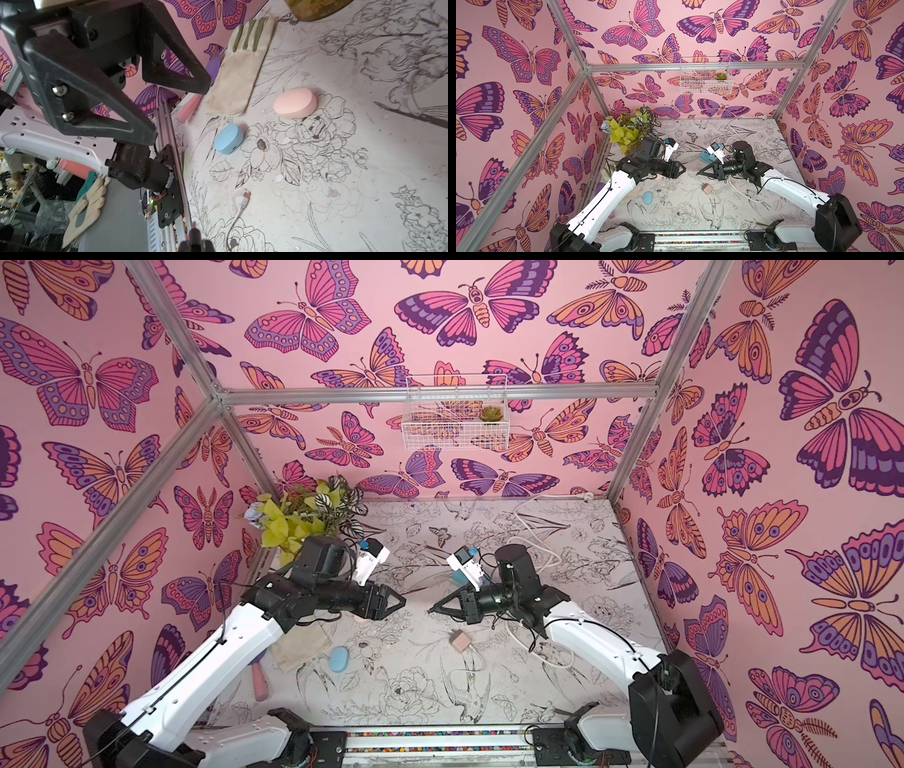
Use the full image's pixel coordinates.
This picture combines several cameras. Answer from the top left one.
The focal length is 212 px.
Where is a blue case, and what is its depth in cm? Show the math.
Location: (229, 139)
Edges: (217, 151), (241, 127)
Apparent size = sqrt((241 - 217)^2 + (151 - 127)^2) = 34 px
Physical size ≈ 6.0 cm
Depth = focal length * physical size / apparent size = 212 * 6.0 / 34 = 37.4 cm
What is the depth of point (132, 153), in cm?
43.2
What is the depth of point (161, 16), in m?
0.167
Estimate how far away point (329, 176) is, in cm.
26.5
